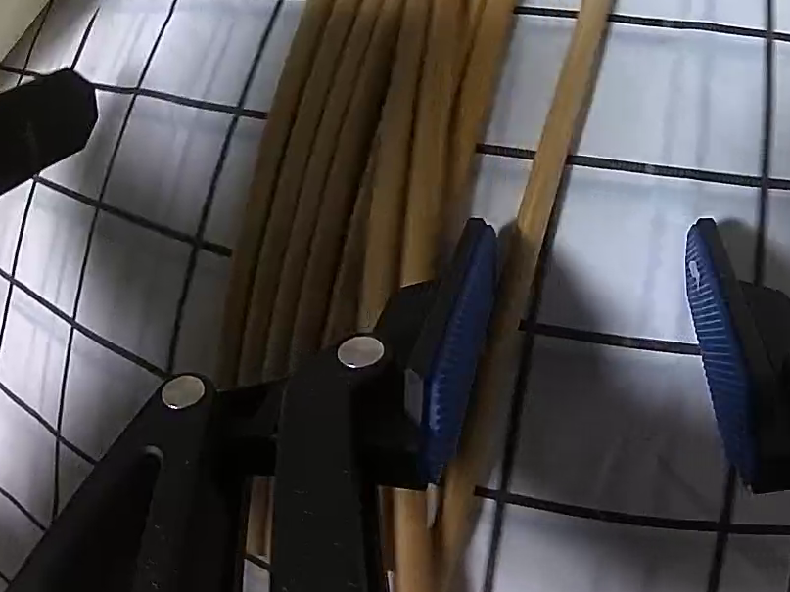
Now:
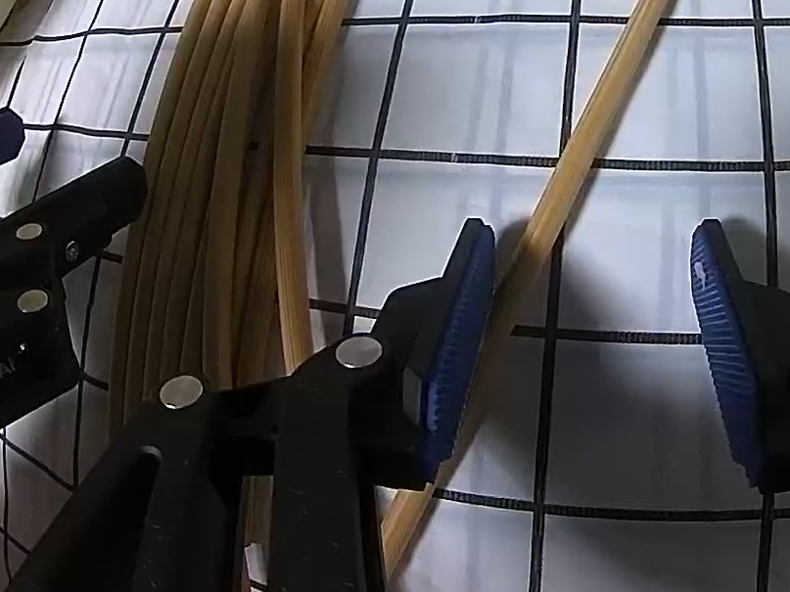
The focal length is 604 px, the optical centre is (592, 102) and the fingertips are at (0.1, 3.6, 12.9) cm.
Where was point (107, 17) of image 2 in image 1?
out of view
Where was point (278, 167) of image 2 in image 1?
[421, 162]
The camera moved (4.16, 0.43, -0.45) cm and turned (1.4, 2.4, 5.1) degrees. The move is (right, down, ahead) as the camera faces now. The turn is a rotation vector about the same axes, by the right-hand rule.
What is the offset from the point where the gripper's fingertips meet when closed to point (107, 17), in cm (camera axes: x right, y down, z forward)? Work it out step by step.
In image 1: out of view, so can't triangulate
Depth by eye ≈ 17.3 cm
Right of the camera ≈ -18.5 cm
Down from the camera ≈ -3.3 cm
Offset = (right, down, depth) − fingertips = (-18.5, -3.3, 17.3) − (0.1, 3.6, 12.9) = (-18.6, -6.9, 4.4) cm
Between the fingers? no
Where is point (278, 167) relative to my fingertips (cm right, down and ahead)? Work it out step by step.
In image 1: (421, 162)
Lens distortion: too large to triangulate
Depth by eye ≈ 13.6 cm
Right of the camera ≈ -7.9 cm
Down from the camera ≈ 1.6 cm
Offset = (right, down, depth) − fingertips = (-7.9, 1.6, 13.6) − (0.1, 3.6, 12.9) = (-8.0, -2.0, 0.7) cm
Between the fingers? no
